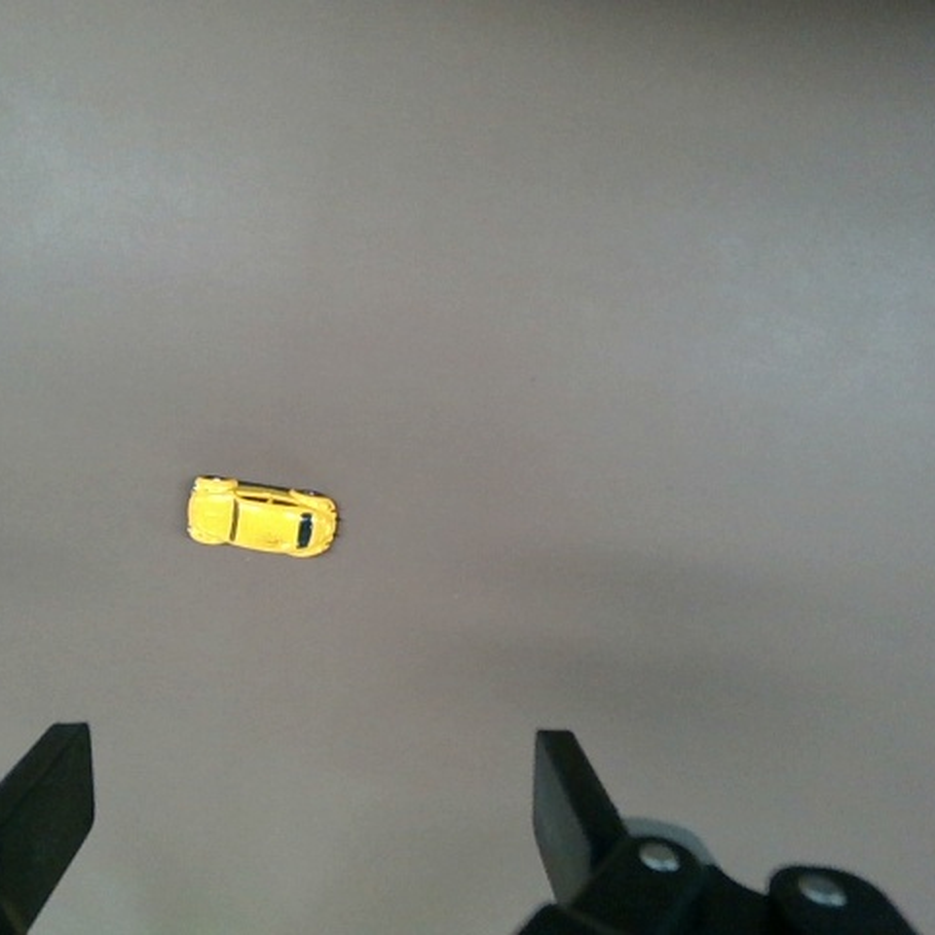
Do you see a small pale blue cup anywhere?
nope
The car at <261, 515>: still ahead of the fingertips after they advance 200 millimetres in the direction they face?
yep
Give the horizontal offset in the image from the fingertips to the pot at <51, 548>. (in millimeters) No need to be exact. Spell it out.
not in the image
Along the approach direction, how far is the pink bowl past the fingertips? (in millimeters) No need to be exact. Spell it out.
pink bowl not visible
